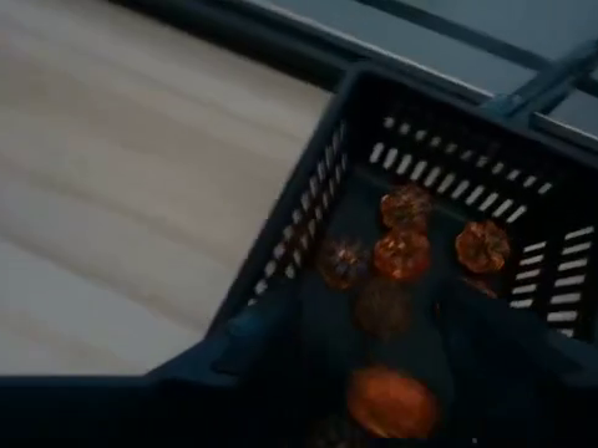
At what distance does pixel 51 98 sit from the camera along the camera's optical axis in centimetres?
21.2

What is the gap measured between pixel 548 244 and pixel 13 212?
240mm

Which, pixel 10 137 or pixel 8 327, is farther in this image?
pixel 10 137

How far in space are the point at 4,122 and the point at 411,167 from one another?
0.20m

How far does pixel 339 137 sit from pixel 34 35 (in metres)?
0.18

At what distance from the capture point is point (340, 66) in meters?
0.21

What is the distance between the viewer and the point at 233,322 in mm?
80

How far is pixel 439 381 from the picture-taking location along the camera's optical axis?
16.7cm

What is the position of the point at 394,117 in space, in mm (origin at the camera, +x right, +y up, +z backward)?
(41, 46, -172)

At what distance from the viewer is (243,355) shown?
0.07 m

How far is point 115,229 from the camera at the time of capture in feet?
0.62

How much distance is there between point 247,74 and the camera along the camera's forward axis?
0.736 feet

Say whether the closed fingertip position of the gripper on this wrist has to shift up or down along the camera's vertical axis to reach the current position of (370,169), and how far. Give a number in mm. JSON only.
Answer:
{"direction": "up", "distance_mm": 46}

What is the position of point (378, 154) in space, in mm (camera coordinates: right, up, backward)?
(39, 33, -195)

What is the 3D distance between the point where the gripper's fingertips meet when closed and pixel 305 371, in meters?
0.07

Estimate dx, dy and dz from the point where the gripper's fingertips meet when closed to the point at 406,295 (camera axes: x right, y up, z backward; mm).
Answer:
(30, -13, -72)

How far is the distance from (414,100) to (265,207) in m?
0.08

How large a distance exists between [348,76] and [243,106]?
0.249 feet

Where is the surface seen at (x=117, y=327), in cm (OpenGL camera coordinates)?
(-7.5, -4.3, -17.3)

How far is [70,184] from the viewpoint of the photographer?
0.642ft

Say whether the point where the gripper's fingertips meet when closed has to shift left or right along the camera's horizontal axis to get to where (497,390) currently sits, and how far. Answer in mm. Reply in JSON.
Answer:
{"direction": "right", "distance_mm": 17}

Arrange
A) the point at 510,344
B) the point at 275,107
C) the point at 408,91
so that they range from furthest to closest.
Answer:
the point at 275,107
the point at 408,91
the point at 510,344

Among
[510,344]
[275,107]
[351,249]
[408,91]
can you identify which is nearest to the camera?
[510,344]

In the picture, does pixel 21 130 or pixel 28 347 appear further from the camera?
pixel 21 130

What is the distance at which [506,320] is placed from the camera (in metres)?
0.08

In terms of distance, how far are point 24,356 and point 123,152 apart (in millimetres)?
97

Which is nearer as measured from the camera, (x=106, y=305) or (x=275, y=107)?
(x=106, y=305)
